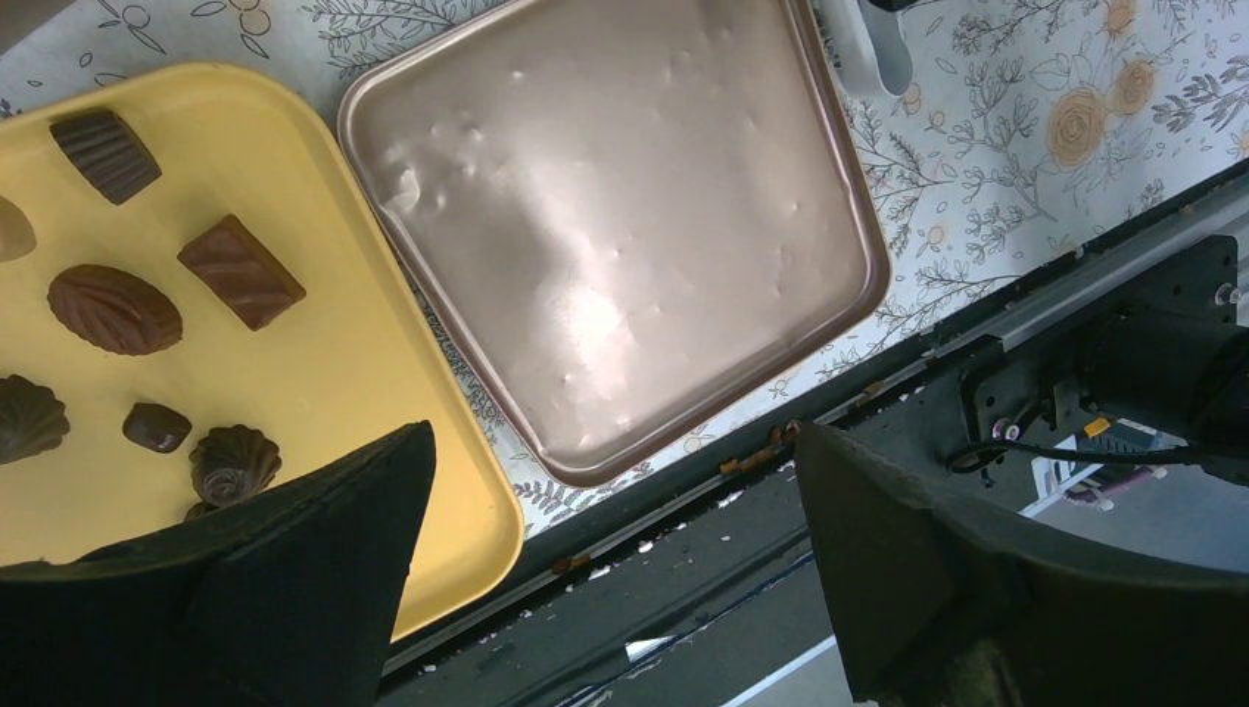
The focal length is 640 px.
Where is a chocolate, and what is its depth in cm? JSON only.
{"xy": [227, 258], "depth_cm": 20.7}
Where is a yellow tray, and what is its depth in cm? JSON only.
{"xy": [340, 374], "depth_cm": 24.1}
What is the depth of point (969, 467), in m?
0.36
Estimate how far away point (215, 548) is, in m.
0.07
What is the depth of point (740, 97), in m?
0.26
